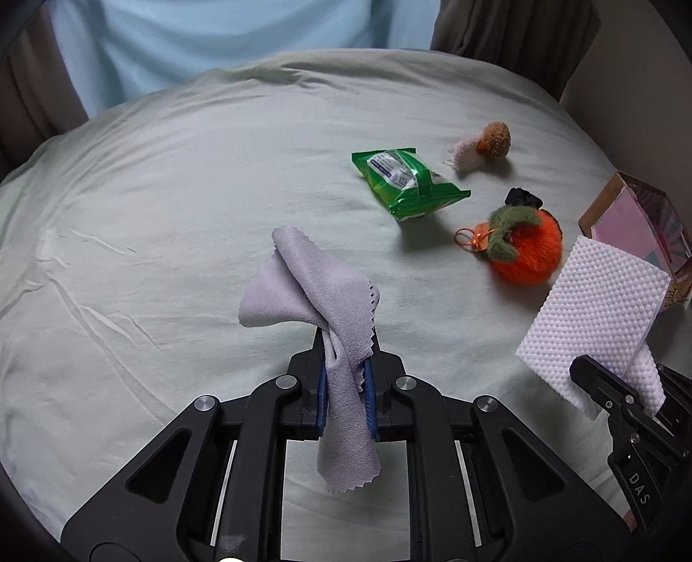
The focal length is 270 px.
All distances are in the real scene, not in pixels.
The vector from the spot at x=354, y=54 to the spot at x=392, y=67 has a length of 0.08m.
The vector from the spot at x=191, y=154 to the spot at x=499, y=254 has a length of 0.37m.
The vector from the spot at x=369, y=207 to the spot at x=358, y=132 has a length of 0.13m.
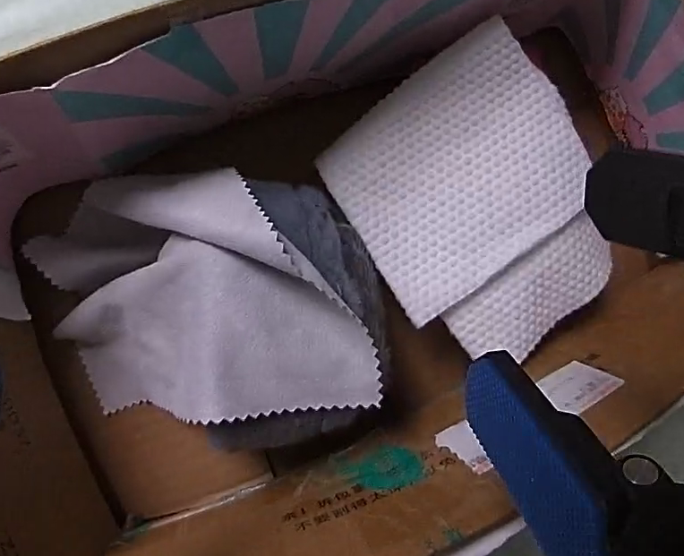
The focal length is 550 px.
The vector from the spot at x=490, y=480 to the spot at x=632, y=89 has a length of 0.18m.
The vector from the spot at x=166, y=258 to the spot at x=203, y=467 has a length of 0.09m.
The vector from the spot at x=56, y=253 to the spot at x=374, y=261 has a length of 0.12m.
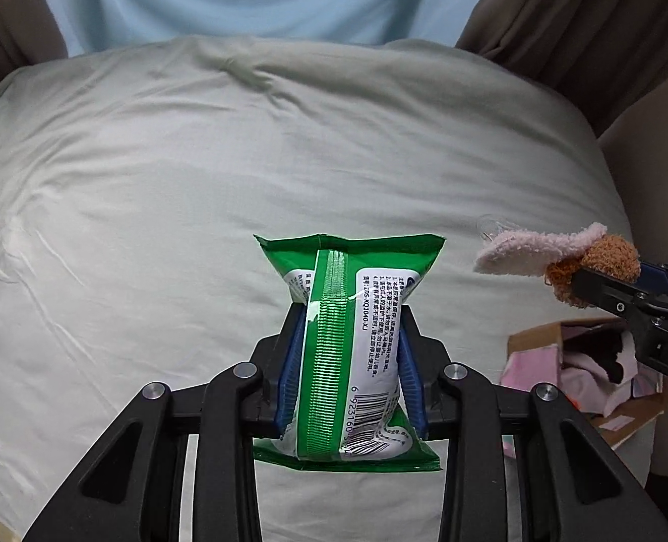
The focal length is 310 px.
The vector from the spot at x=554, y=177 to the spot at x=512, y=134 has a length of 0.11m.
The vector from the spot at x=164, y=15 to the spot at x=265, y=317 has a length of 0.81m.
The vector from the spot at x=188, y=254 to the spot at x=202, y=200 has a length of 0.07m.
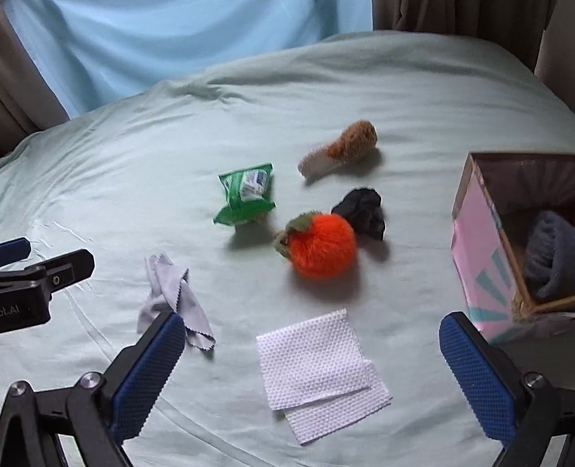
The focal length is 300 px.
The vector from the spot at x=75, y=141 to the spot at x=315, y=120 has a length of 0.62m.
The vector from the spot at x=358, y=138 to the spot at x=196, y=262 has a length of 0.26m.
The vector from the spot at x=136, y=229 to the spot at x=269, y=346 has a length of 0.26m.
